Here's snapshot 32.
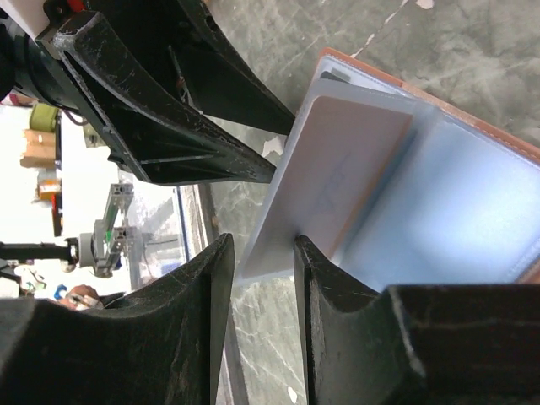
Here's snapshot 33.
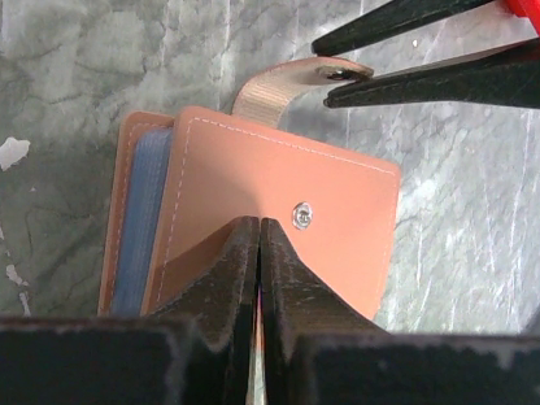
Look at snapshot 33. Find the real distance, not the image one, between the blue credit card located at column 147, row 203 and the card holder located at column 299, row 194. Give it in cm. 5.0 cm
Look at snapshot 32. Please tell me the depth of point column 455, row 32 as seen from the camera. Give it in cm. 13.3 cm
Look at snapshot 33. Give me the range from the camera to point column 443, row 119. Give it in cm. 28.5 cm
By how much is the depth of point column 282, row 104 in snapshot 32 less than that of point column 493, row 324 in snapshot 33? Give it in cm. 16.8 cm
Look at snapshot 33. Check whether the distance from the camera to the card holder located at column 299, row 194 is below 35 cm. yes
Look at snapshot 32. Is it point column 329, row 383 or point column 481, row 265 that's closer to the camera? point column 329, row 383
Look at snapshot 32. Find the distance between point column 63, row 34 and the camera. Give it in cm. 12.6 cm
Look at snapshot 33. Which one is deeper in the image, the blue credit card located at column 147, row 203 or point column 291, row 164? point column 291, row 164
